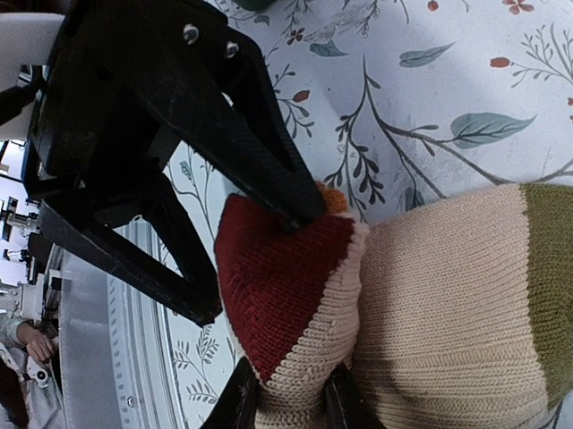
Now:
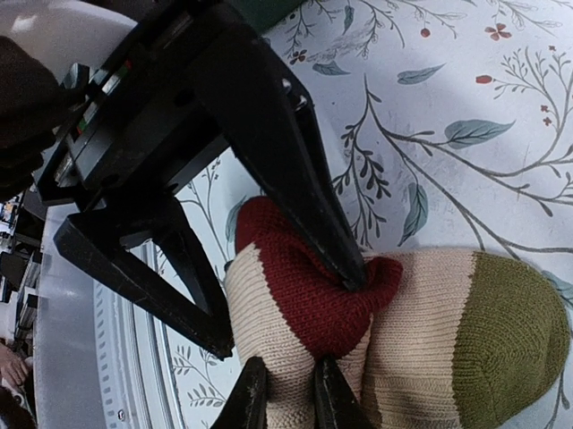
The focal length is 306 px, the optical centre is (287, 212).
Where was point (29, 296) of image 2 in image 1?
[53, 279]
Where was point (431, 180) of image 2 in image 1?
[432, 186]
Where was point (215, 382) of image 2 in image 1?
[210, 379]
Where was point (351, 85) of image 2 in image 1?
[349, 68]
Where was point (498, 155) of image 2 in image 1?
[512, 158]
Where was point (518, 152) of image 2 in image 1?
[537, 156]
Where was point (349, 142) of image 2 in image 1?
[343, 135]
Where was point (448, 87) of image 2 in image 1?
[457, 71]
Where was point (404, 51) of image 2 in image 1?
[408, 27]
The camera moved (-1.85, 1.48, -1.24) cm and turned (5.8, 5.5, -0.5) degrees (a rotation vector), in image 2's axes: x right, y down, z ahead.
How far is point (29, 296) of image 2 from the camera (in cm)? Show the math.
Same point in image 1: (53, 279)
Lens distortion: too large to triangulate
Estimated depth ≈ 48.7 cm
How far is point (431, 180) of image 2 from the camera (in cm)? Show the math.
Same point in image 1: (432, 186)
Lens distortion: too large to triangulate
Estimated depth ≈ 11.7 cm
